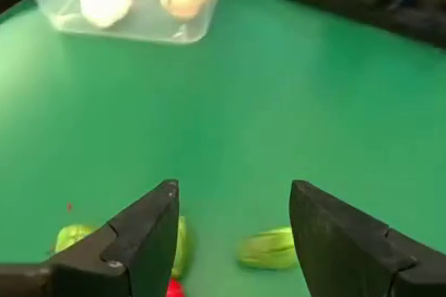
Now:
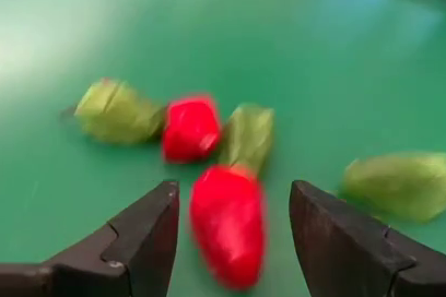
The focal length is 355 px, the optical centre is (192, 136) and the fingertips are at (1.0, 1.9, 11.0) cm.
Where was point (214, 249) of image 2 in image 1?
out of view
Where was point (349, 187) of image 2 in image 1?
[241, 260]
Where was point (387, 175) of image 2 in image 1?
[261, 250]
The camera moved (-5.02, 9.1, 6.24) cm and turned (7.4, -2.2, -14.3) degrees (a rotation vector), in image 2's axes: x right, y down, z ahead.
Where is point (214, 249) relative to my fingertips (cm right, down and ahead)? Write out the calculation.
Match in image 1: out of view, so can't triangulate
Depth ≈ 11.6 cm
Right of the camera = (x − centre x) × depth / focal length = (214 − 192) × 11.6 / 355 = 0.7 cm
Down from the camera = (y − centre y) × depth / focal length = (249 − 136) × 11.6 / 355 = 3.7 cm
From the fingertips = (right, down, depth) − fingertips = (0.7, 3.7, 11.6) − (1.0, 1.9, 11.0) = (-0.3, 1.8, 0.6) cm
If I closed now, would that point be between the fingertips? no
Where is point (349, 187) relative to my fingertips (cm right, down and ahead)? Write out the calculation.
Match in image 1: (241, 260)
Lens distortion: small
Without the rotation = (241, 260) rotated by (-7.4, 2.2, 14.3) degrees = (218, 325)
Shift in y = 325 − 187 = 138 px
Pixels from centre = 325 − 136 = 189 px
Depth = (focal length × move down − pixels from centre × move ahead) / shift = (355 × 9.1 − 189 × 6.24) / 138 = (3230.5 − 1179.36) / 138 = 2051.14 / 138 = 14.9 cm
Right of the camera = (x − centre x) × depth / focal length = (349 − 192) × 14.9 / 355 = 6.6 cm
Down from the camera = (y − centre y) × depth / focal length = (187 − 136) × 14.9 / 355 = 2.1 cm
From the fingertips = (right, down, depth) − fingertips = (6.6, 2.1, 14.9) − (1.0, 1.9, 11.0) = (5.6, 0.2, 3.9) cm
If I closed now, would that point be between the fingertips? no
